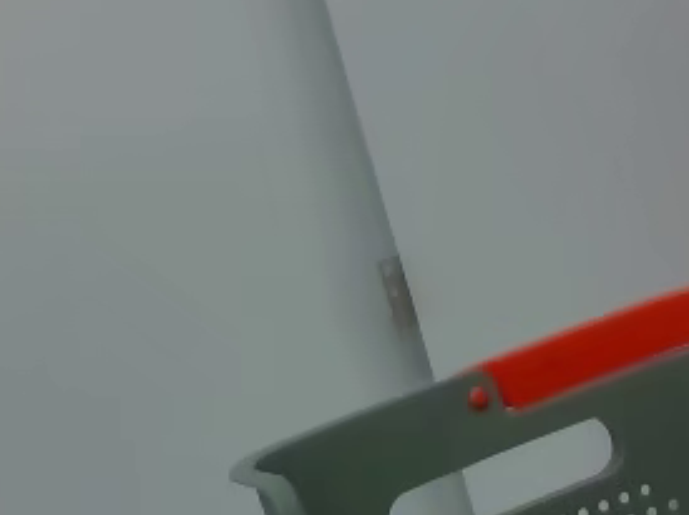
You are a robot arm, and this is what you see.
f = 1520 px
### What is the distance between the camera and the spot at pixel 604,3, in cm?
73.1 centimetres

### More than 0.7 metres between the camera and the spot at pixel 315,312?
yes

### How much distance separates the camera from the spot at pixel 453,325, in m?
0.906 metres

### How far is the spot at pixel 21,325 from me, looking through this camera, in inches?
33.9 inches

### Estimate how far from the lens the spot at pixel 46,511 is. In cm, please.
86.2 centimetres

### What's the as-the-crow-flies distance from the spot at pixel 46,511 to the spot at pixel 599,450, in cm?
31.6 centimetres

